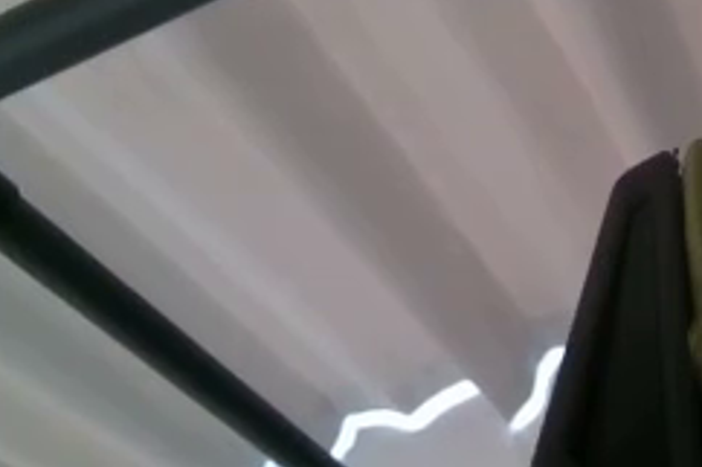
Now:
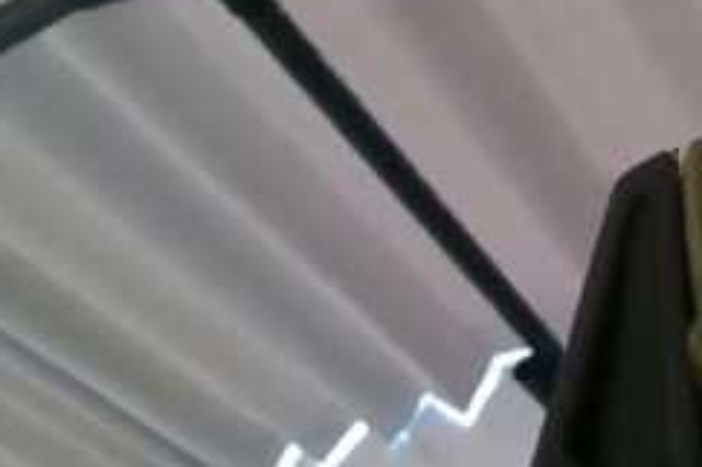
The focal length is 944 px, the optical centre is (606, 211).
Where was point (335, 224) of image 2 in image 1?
[158, 289]
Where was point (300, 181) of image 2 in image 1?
[115, 244]
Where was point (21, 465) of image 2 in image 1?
out of view
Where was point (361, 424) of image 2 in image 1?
out of view
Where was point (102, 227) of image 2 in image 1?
out of view
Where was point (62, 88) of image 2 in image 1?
out of view
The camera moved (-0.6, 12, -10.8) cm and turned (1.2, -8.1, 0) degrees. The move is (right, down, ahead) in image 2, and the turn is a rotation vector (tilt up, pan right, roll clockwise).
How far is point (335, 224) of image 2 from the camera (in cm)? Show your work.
In image 1: (158, 289)
Lens distortion: small
Without the rotation = (158, 289) rotated by (-1.2, 8.1, 0) degrees = (312, 304)
Parallax in y = 304 - 224 = 80 px
Pixels from centre = 304 - 211 = 93 px
Depth = (focal length * move down - pixels from centre * move ahead) / parallax = (944 * 12 - 93 * (-10.8)) / 80 = (11328 - (-1004.4)) / 80 = 12332.4 / 80 = 154.2 cm
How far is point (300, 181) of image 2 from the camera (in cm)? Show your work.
In image 1: (115, 244)
Lens distortion: small
Without the rotation = (115, 244) rotated by (-1.2, 8.1, 0) degrees = (274, 261)
Parallax in y = 261 - 181 = 80 px
Pixels from centre = 261 - 211 = 50 px
Depth = (focal length * move down - pixels from centre * move ahead) / parallax = (944 * 12 - 50 * (-10.8)) / 80 = (11328 - (-540)) / 80 = 11868 / 80 = 148.3 cm
